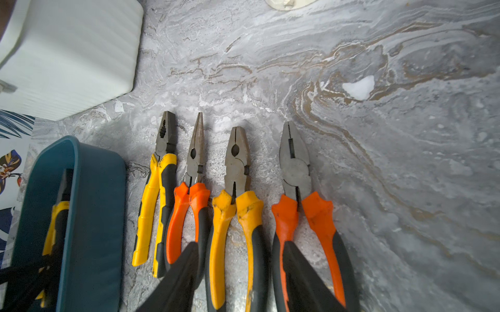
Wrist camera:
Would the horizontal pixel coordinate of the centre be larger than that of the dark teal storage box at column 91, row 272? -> yes
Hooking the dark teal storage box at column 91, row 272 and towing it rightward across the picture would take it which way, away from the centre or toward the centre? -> toward the centre
